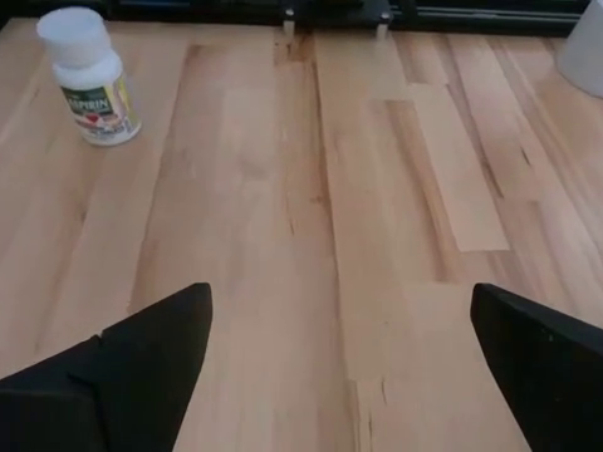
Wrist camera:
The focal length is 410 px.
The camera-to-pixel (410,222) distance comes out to 32 cm.
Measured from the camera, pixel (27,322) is 25 cm away.
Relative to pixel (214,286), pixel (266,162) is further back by 7 cm.
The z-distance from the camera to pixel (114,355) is 7 cm.
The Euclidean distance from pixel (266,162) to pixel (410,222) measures 13 cm.
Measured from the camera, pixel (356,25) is 46 cm away.
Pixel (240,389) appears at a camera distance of 24 cm.
